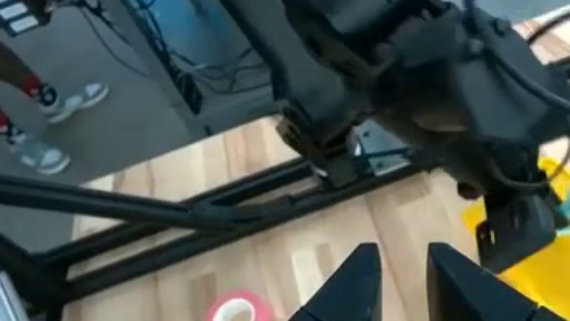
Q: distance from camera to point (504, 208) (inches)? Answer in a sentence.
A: The range from the camera to point (504, 208) is 12.2 in.
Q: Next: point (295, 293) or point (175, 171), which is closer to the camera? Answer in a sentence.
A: Point (295, 293) and point (175, 171) differ in depth, and the closer of them is point (295, 293).
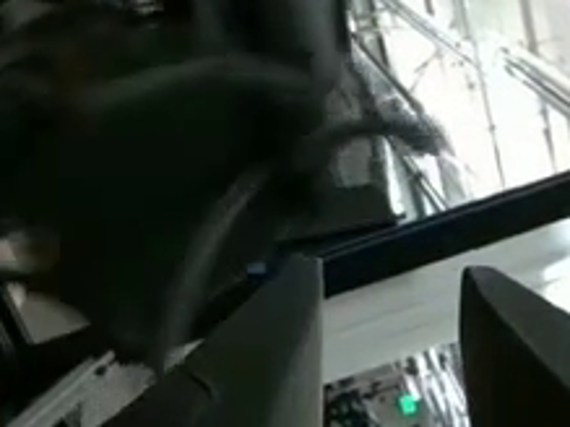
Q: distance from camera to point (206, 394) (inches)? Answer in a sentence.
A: The range from the camera to point (206, 394) is 2.9 in.
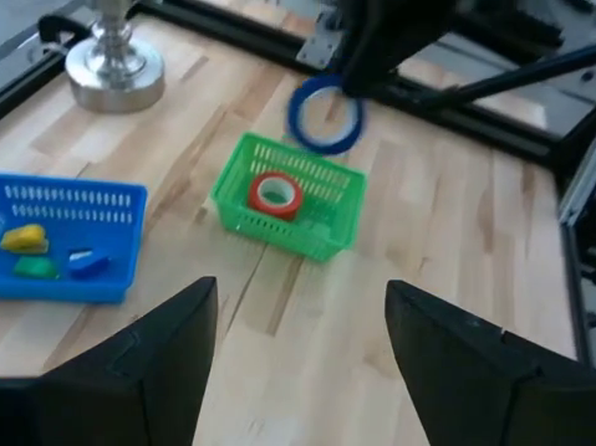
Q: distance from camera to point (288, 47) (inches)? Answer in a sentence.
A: The range from the camera to point (288, 47) is 29.6 in.
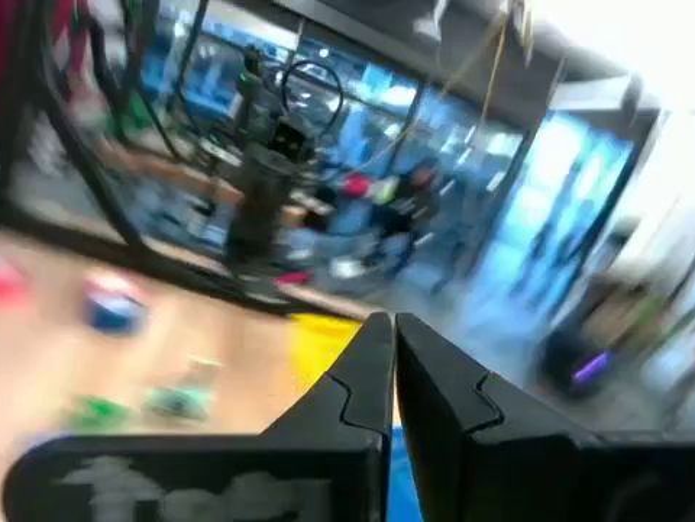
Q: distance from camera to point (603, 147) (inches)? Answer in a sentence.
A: The range from the camera to point (603, 147) is 145.0 in.
